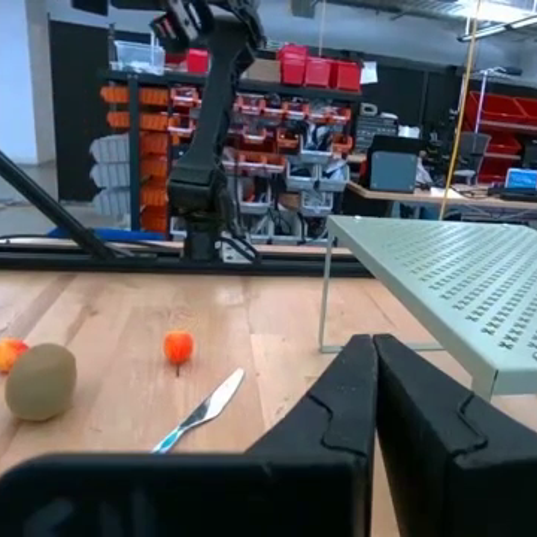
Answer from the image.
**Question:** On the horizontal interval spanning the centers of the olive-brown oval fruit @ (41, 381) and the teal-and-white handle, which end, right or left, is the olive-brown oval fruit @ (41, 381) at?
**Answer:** Left.

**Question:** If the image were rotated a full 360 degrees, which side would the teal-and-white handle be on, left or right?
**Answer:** Left.

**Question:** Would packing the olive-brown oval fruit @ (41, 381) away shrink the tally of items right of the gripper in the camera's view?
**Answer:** No.

